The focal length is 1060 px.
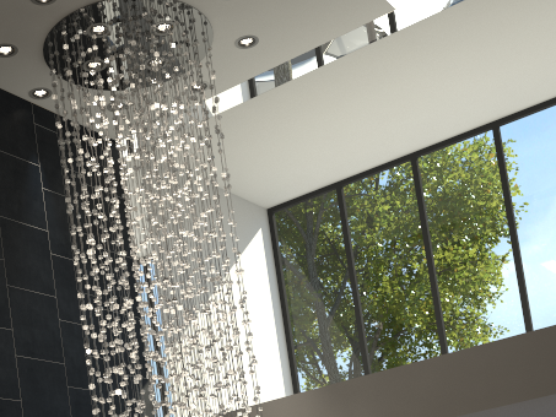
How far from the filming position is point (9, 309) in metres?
8.16

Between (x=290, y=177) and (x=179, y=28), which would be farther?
(x=290, y=177)

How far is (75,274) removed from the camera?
901 cm

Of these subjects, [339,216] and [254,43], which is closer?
[254,43]

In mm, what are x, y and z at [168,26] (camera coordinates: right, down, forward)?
(-793, -1248, 8235)

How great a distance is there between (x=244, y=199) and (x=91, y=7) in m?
4.10

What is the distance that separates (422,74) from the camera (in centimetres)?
1003

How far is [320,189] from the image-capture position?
39.5 feet

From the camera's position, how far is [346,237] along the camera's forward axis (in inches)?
462

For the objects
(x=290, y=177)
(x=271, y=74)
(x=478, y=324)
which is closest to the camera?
(x=271, y=74)

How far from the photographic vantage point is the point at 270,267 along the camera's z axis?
12006 millimetres

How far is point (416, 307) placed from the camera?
11.1 meters

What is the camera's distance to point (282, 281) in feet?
39.5

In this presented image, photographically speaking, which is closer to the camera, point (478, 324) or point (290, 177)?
point (478, 324)

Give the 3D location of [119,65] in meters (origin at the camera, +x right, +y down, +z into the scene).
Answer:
(-1.26, -1.09, 8.99)

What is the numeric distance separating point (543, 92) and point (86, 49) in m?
4.45

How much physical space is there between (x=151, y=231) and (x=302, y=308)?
4.40 meters

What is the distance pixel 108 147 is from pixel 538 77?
446 centimetres

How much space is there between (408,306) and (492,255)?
38.4 inches

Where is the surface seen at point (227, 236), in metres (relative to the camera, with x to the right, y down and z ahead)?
(-0.52, 0.28, 11.41)

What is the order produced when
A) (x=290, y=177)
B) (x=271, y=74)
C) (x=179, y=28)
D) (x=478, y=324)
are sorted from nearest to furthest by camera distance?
1. (x=179, y=28)
2. (x=271, y=74)
3. (x=478, y=324)
4. (x=290, y=177)

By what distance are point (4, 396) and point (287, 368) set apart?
4.46 meters

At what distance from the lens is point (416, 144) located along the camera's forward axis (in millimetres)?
11385
